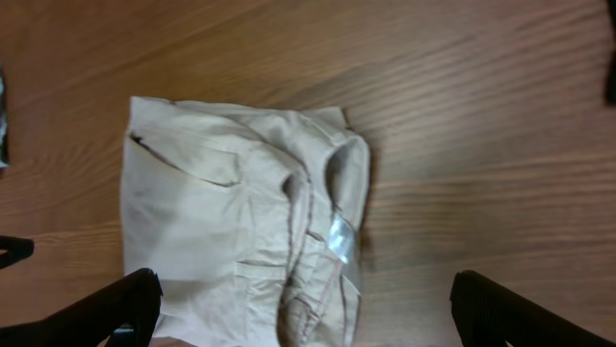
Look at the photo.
> What is the Euclidean distance from the gripper fingertips to the cloth near (x=306, y=135)? Tell me briefly.
It measures 18.1 centimeters.
